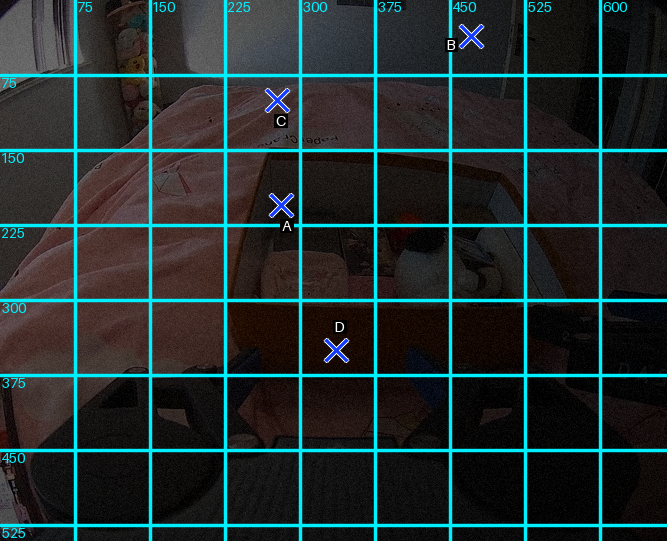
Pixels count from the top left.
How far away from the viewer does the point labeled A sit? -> 375 millimeters
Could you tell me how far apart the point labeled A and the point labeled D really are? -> 216 millimeters
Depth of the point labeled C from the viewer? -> 635 millimeters
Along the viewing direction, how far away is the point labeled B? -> 1402 millimeters
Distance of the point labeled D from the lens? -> 228 millimeters
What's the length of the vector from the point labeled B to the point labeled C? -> 1718 millimeters
